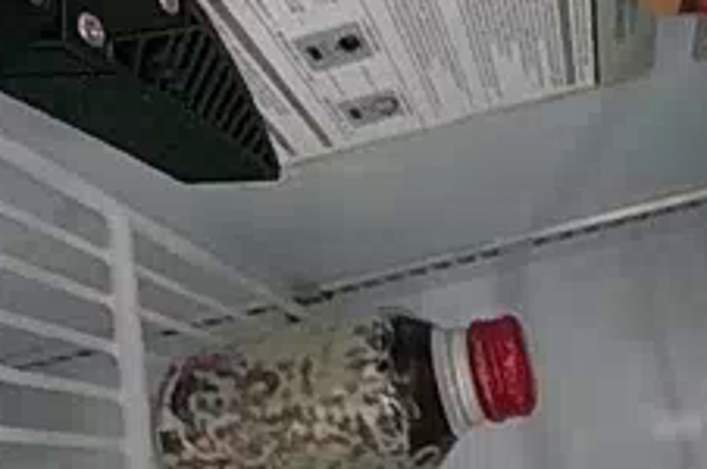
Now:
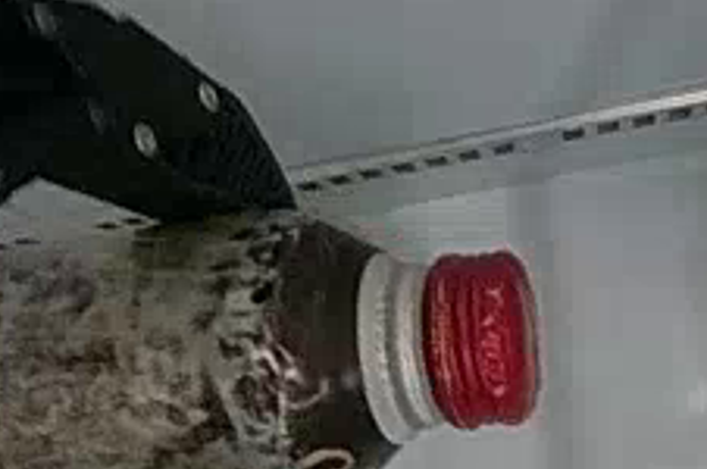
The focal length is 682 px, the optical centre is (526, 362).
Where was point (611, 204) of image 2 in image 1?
[572, 286]
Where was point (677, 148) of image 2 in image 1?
[616, 246]
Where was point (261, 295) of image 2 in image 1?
[382, 367]
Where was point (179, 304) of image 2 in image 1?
[336, 378]
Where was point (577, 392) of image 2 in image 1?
[558, 425]
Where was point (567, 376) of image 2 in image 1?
[550, 414]
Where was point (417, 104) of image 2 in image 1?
[435, 233]
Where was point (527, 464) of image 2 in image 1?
out of view
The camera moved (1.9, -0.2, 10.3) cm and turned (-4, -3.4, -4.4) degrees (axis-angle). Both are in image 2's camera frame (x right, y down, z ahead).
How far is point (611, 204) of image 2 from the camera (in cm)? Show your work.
Match in image 1: (572, 286)
Lens distortion: small
With the camera's turn undone = (572, 286) rotated by (4, 3.4, 4.4) degrees = (621, 242)
Disparity in y = 242 - 204 = 38 px
Pixels from centre = 242 - 362 = -120 px
Depth = (focal length * move down - pixels from centre * move ahead) / disparity = (682 * (-0.2) - (-120) * 10.3) / 38 = (-136.4 - (-1236)) / 38 = 1099.6 / 38 = 28.9 cm
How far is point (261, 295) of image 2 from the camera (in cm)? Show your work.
Match in image 1: (382, 367)
Lens distortion: small
With the camera's turn undone = (382, 367) rotated by (4, 3.4, 4.4) degrees = (425, 310)
Disparity in x = 425 - 261 = 164 px
Pixels from centre = 425 - 526 = -101 px
Depth = (focal length * move right - pixels from centre * move ahead) / disparity = (682 * 1.9 - (-101) * 10.3) / 164 = (1295.8 - (-1040.3)) / 164 = 2336.1 / 164 = 14.2 cm
